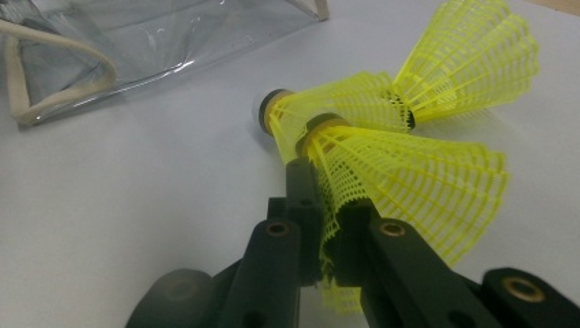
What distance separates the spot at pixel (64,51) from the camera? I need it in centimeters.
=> 25.2
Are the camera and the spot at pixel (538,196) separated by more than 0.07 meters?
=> yes
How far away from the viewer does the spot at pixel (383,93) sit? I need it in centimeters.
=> 12.7
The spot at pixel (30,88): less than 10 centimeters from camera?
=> no
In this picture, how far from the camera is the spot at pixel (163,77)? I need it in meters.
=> 0.221
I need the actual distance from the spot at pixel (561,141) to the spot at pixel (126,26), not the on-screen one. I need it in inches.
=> 13.5
